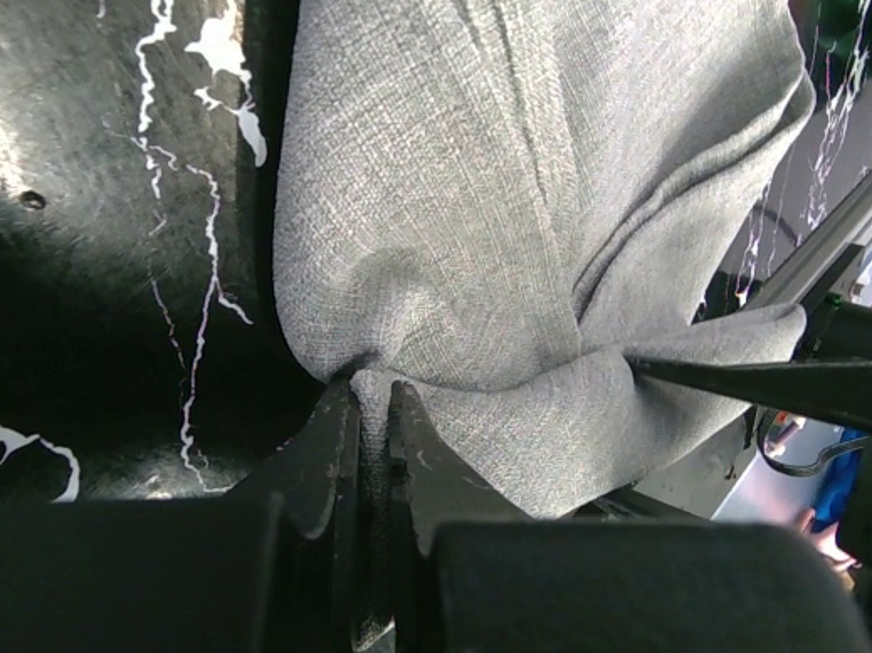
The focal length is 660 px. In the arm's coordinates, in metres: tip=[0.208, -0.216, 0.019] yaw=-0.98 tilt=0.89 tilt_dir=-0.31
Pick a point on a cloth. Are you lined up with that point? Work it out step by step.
Cloth: pixel (551, 98)
Going straight down, the gripper lands at: (347, 378)
Offset right in the image ≈ 0.071 m
Offset up in the image ≈ 0.063 m
Image right, in the arm's axes = (cos(yaw), sin(yaw)) = (cos(-0.98), sin(-0.98)) = (0.557, -0.830)
Image up, in the arm's axes = (-sin(yaw), cos(yaw)) = (0.830, 0.557)
Move = offset right × image right + offset up × image up = 0.071 × (0.557, -0.830) + 0.063 × (0.830, 0.557) = (0.092, -0.024) m
Goal = tip + move = (0.208, -0.216) + (0.092, -0.024) = (0.300, -0.240) m
Distance to move = √(0.092² + (-0.024)²) = 0.095 m
Lined up (within 0.02 m)? 0.095 ≥ 0.02, so no
